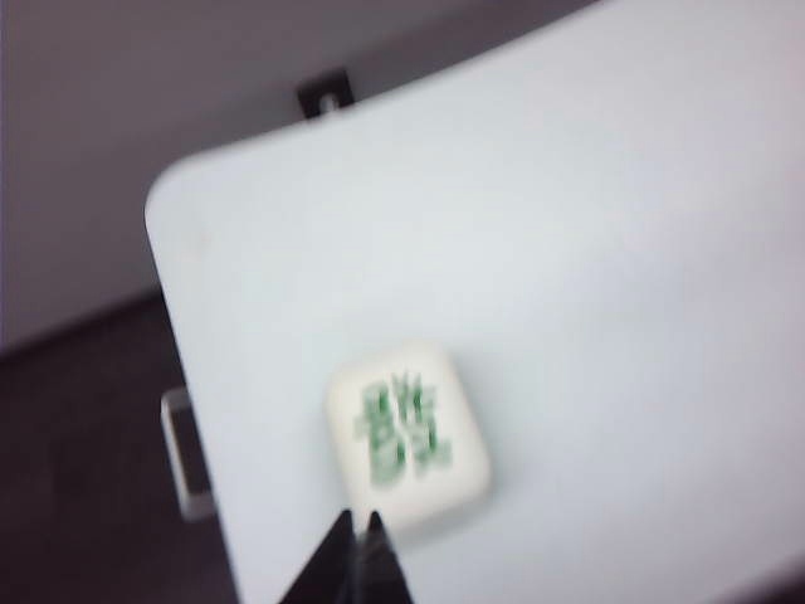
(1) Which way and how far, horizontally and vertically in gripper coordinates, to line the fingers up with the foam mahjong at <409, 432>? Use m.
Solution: Shift 0.005 m right and 0.147 m down.
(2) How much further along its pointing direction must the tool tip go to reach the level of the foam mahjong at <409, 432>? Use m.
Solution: The foam mahjong at <409, 432> is 0.189 m ahead.
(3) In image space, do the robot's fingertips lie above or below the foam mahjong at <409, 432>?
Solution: The robot's fingertips appear below the foam mahjong at <409, 432> in the photo.
